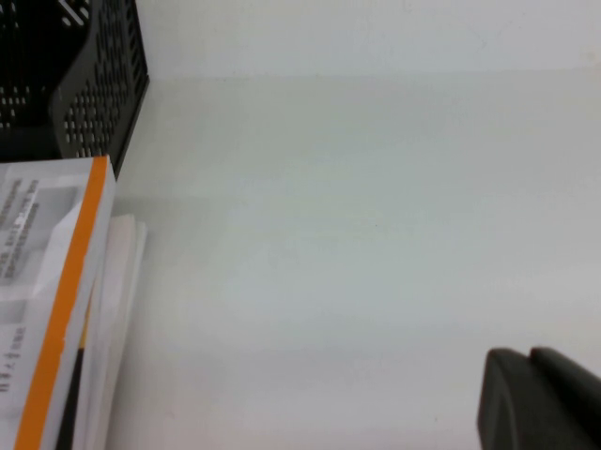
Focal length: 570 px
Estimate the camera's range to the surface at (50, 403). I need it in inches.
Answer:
9.1 in
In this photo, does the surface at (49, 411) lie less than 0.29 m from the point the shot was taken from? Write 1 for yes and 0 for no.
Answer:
1
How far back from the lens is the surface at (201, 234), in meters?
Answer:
0.386 m
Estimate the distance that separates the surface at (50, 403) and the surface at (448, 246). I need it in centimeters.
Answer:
25.7 cm
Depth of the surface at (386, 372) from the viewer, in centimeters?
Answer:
30.6 cm
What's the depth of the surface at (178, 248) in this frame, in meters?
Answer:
0.376 m
